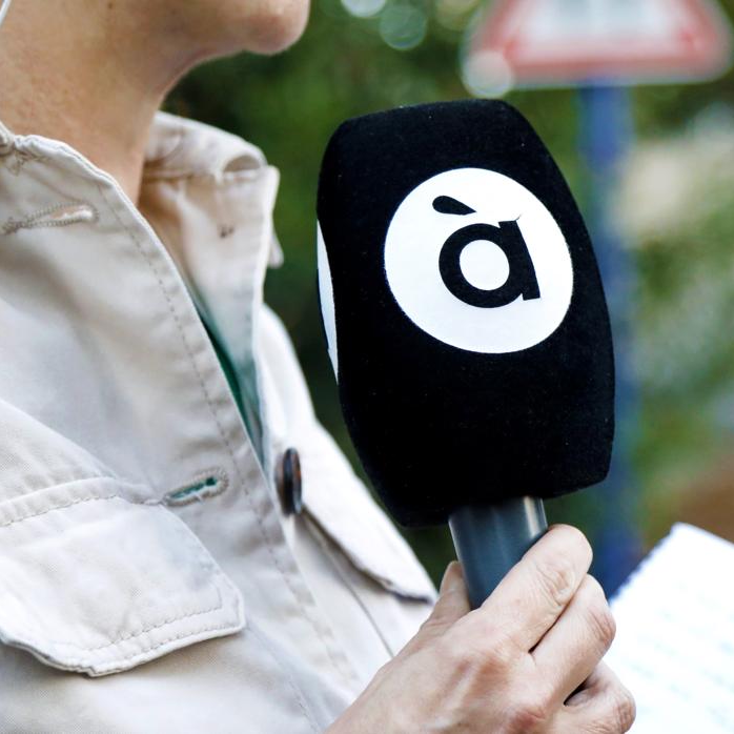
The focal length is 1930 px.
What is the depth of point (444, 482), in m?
0.612
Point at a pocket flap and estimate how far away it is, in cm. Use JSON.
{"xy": [77, 575], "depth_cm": 63.3}
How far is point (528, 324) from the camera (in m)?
0.618
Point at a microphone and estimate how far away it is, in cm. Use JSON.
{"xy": [462, 325], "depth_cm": 61.2}
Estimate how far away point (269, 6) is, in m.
0.747
